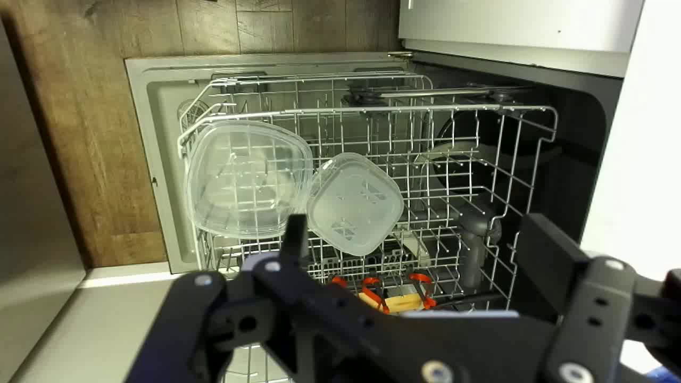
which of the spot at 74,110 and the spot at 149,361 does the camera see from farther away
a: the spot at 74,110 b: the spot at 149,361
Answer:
a
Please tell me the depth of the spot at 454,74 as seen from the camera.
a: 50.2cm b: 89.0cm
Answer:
b
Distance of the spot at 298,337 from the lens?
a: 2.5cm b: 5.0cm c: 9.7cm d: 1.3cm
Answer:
c
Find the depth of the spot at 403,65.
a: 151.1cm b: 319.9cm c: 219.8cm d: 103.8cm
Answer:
d
